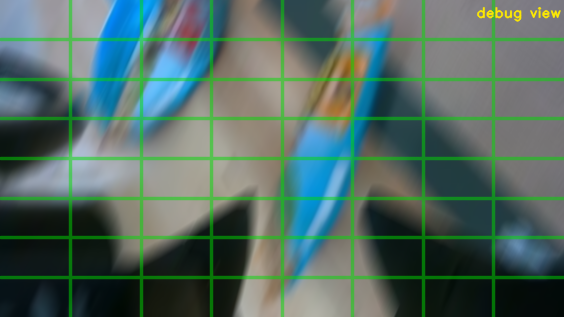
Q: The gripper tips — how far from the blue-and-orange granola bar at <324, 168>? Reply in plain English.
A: The gap from the gripper tips to the blue-and-orange granola bar at <324, 168> is around 1.8 centimetres.
